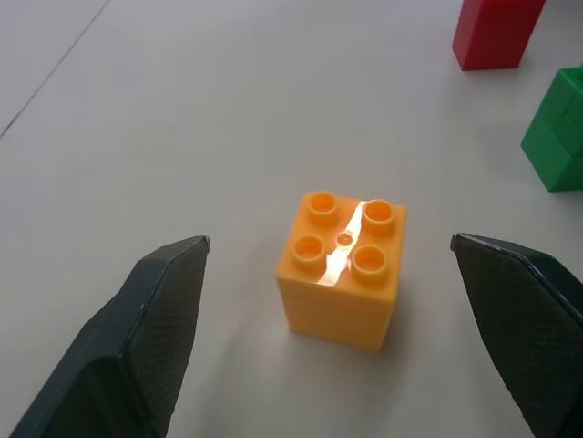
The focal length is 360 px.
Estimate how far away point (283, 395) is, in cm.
11.0
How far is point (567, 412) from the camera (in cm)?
6.2
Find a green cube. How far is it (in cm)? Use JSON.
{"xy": [559, 169], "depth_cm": 14.2}
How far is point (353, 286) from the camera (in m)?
0.10
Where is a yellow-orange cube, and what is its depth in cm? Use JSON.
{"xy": [339, 268], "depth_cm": 9.9}
